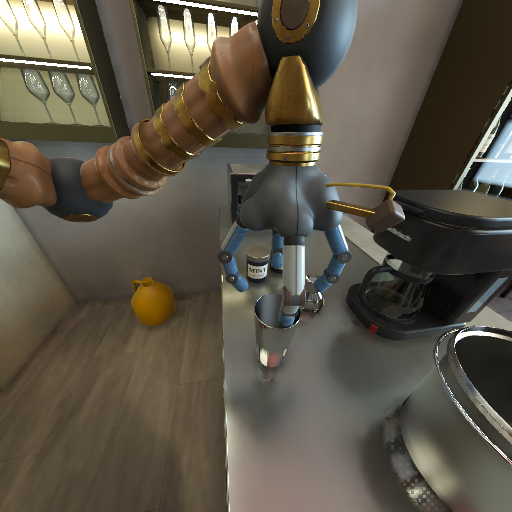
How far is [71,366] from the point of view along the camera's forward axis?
1.24 meters

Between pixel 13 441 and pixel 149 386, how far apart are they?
1.974 ft

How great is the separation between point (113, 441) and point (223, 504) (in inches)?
23.95

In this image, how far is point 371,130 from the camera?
1.34 metres

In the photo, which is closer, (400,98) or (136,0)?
(136,0)

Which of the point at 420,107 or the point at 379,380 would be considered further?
the point at 420,107

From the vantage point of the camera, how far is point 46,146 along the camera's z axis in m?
1.10

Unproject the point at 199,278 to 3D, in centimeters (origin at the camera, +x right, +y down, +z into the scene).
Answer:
(-52.9, 21.1, 178.0)

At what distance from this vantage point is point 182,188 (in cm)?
133.8

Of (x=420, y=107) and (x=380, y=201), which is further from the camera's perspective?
(x=380, y=201)

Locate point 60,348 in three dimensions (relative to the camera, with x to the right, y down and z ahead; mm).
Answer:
(-1377, 652, 1340)

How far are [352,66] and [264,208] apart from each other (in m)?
1.54

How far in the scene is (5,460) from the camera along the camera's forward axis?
88.6cm

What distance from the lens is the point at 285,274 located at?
203 mm

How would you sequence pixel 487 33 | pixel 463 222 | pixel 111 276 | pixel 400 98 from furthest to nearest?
pixel 111 276 → pixel 400 98 → pixel 487 33 → pixel 463 222

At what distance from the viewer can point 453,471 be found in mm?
233

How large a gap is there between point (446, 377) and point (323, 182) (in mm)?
294

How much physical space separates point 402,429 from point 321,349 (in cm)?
16.8

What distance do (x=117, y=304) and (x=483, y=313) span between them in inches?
87.68

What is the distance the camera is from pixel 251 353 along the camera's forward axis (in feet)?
1.38

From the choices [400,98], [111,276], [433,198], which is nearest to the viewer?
[433,198]

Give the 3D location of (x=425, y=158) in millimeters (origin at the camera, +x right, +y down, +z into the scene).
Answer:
(1152, -663, 1293)

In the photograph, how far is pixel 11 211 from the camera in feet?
4.00
